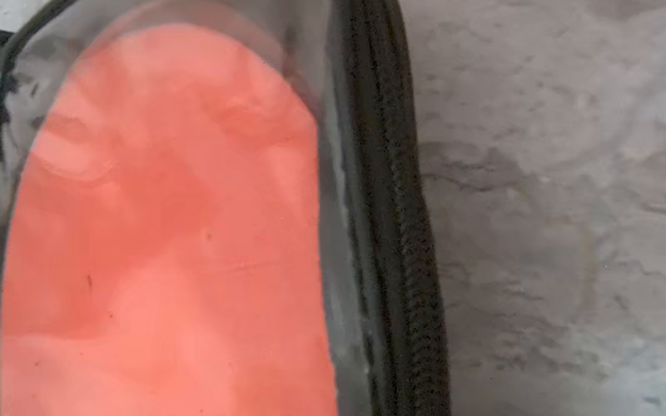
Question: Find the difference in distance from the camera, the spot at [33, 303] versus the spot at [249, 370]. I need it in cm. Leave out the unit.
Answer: 5

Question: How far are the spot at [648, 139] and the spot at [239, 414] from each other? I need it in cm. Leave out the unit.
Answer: 11

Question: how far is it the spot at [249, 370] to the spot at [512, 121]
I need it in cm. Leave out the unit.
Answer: 8

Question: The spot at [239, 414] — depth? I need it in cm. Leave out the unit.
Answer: 13

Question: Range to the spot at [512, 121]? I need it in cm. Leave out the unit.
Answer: 13

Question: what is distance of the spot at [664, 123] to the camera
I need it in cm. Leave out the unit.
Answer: 11

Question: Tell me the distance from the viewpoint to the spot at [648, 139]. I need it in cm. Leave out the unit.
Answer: 11

